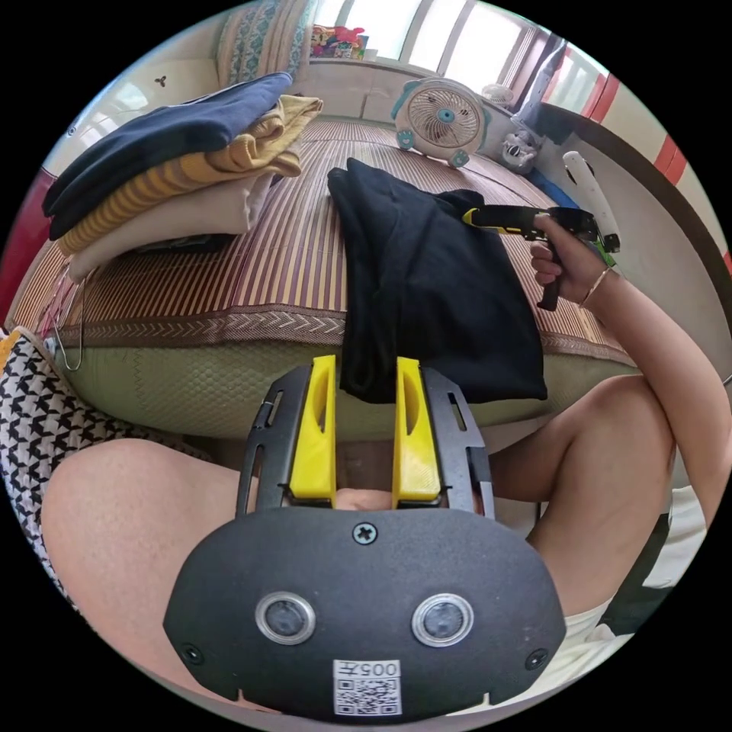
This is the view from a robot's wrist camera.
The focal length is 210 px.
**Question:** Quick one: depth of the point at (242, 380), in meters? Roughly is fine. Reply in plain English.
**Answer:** The depth of the point at (242, 380) is 0.20 meters.

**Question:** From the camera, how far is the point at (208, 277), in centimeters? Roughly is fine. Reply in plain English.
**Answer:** The distance from the camera to the point at (208, 277) is 21 centimeters.

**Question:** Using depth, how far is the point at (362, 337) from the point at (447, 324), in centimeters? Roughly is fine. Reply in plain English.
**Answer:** As the crow flies, the point at (362, 337) to the point at (447, 324) is 10 centimeters.

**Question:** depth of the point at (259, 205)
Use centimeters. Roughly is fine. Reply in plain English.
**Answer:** Looking through the camera, the point at (259, 205) is about 20 centimeters away.

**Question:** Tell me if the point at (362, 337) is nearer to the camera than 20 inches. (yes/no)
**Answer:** yes

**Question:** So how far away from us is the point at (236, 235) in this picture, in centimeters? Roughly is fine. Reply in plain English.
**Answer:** Seen from the camera, the point at (236, 235) lies at a depth of 23 centimeters.

